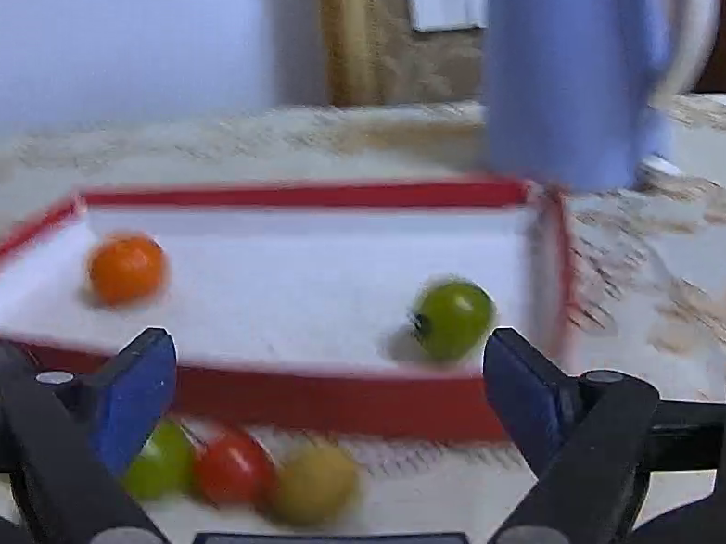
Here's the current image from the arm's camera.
Operator: In 'from the camera, the green tomato at (454,318) is on the ___ of the blue kettle', which option is incorrect, left or right?
Robot: Right.
Operator: When the green tomato at (454,318) is spotted before the blue kettle during a straight side-to-side glance across the photo, toward which side, right or left, is the glance moving?
Robot: Right.
Operator: If a second camera were placed far out along the first camera's view direction, facing back at it, which object would it see as closer, the green tomato at (454,318) or the blue kettle?
Robot: The blue kettle.
